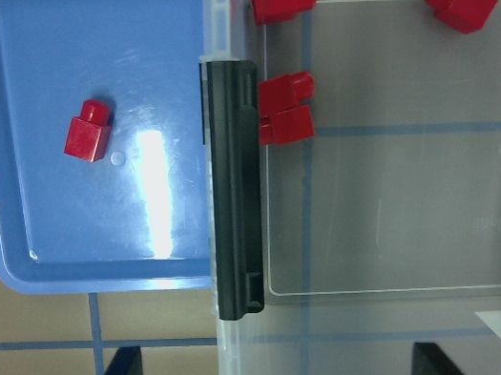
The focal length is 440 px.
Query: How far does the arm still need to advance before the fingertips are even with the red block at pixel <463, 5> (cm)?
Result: 24.9
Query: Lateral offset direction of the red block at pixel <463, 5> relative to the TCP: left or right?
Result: right
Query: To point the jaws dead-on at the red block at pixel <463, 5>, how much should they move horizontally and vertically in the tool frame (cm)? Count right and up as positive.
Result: 18.0, 19.6
